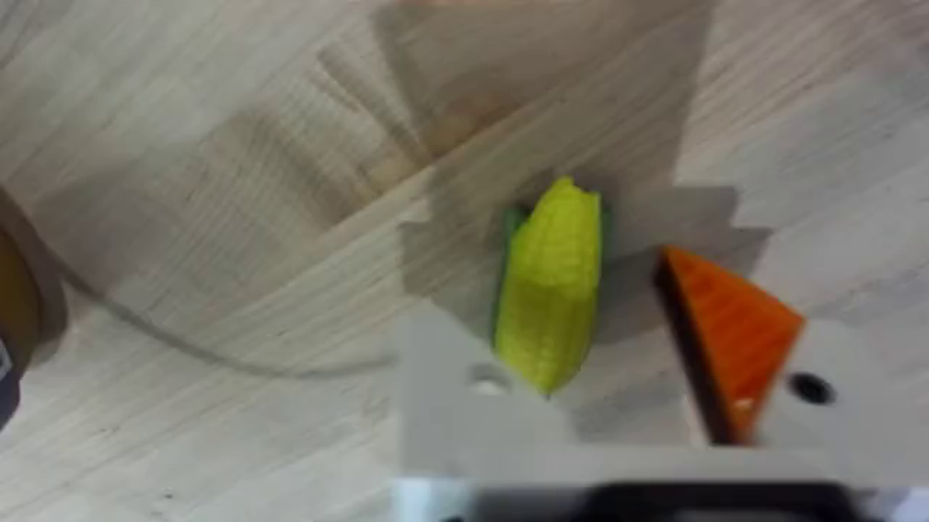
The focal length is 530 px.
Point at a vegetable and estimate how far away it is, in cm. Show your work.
Position in the image: (550, 284)
Edge pixels: (503, 276), (597, 292)
Size in pixels = √((597 − 503)² + (292 − 276)²) = 95 px
Real size ≈ 3.0 cm
Depth = focal length × real size / size in pixels = 530 × 3.0 / 95 = 16.7 cm
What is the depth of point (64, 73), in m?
0.156
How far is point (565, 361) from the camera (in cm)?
19.5
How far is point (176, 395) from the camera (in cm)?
21.8
